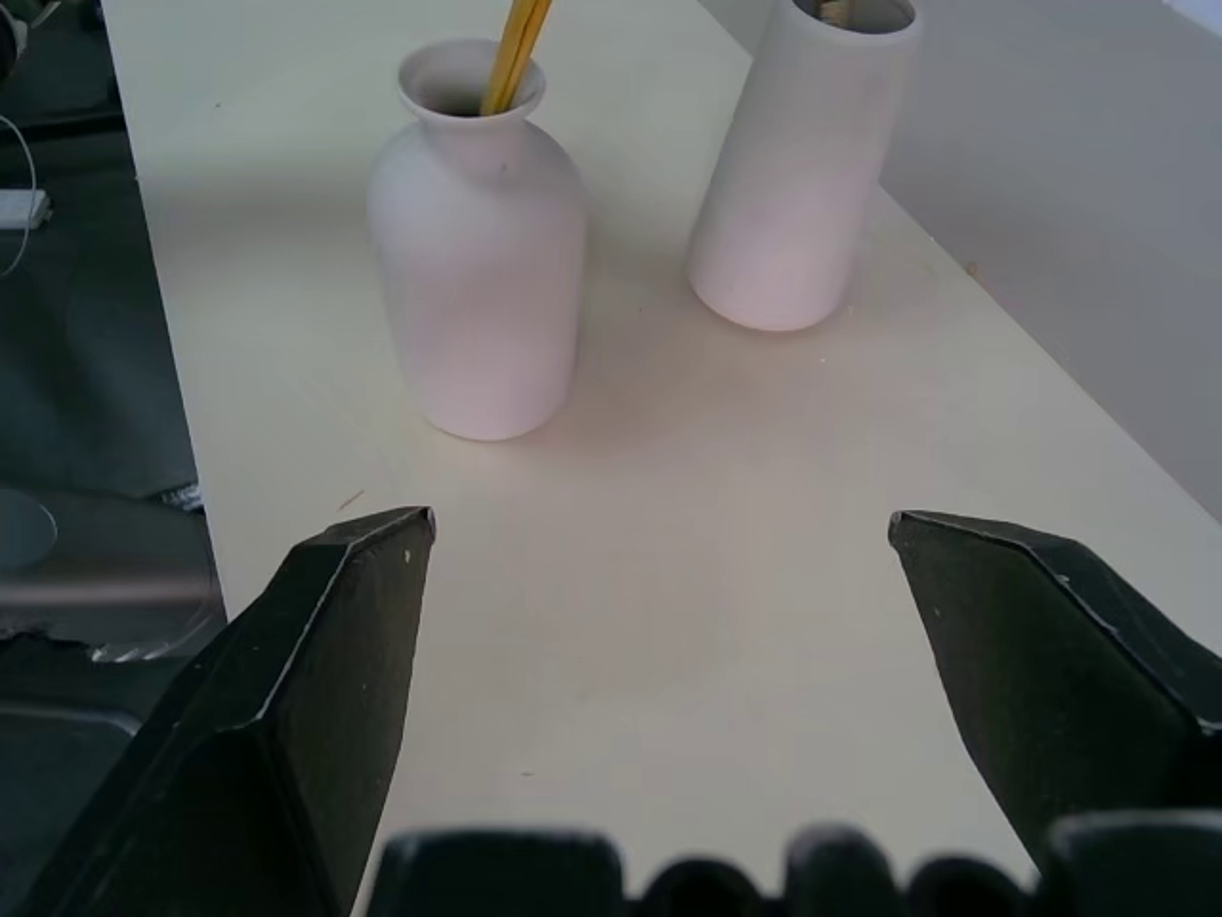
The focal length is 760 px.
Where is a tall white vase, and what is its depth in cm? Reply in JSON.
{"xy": [802, 172], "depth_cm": 30.5}
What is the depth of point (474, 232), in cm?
23.6
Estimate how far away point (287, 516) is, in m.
0.290
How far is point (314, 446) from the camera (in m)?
0.310
